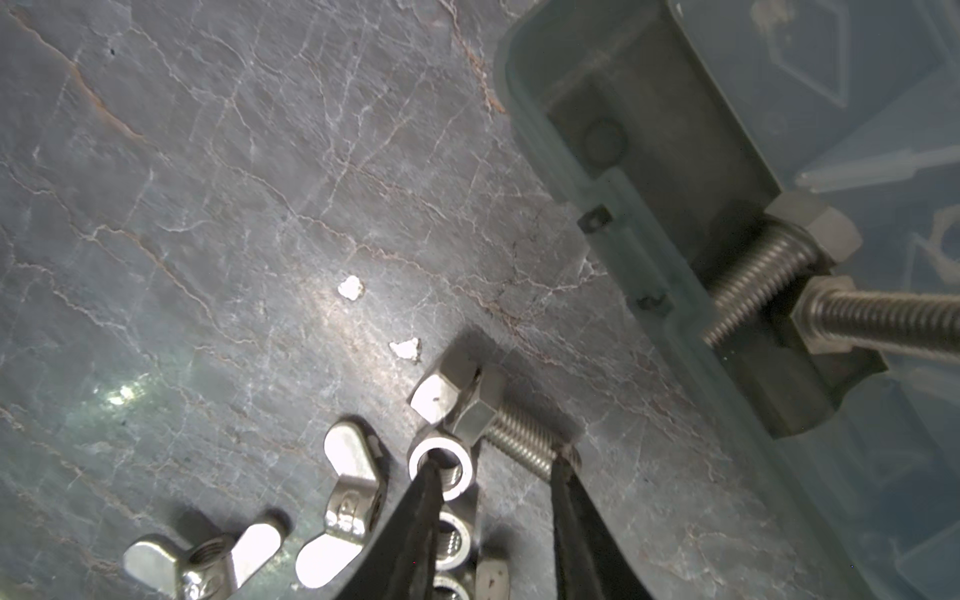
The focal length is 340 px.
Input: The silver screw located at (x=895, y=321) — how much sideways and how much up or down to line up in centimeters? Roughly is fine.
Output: That's 11 cm right and 4 cm up.
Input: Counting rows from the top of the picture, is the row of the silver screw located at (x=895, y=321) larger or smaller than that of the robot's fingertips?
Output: The row number is smaller for the silver screw located at (x=895, y=321).
